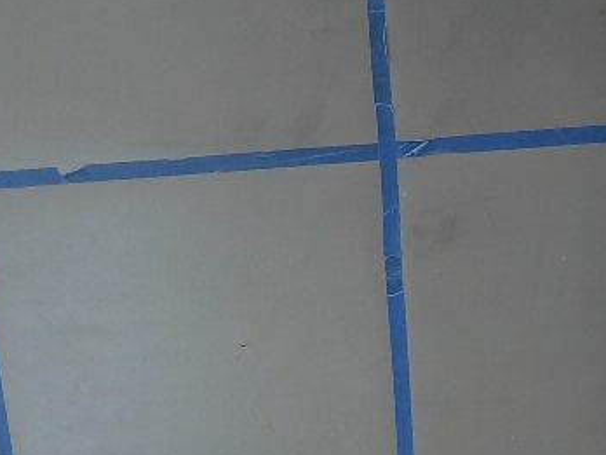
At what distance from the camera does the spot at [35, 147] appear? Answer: 0.478 m
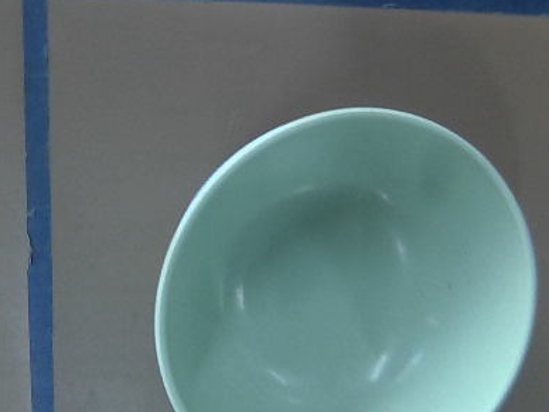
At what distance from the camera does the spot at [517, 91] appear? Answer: 0.284 m
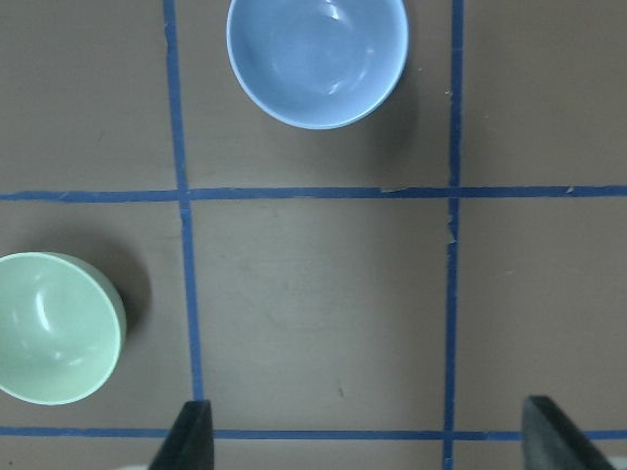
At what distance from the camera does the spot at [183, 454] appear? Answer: 0.118 m
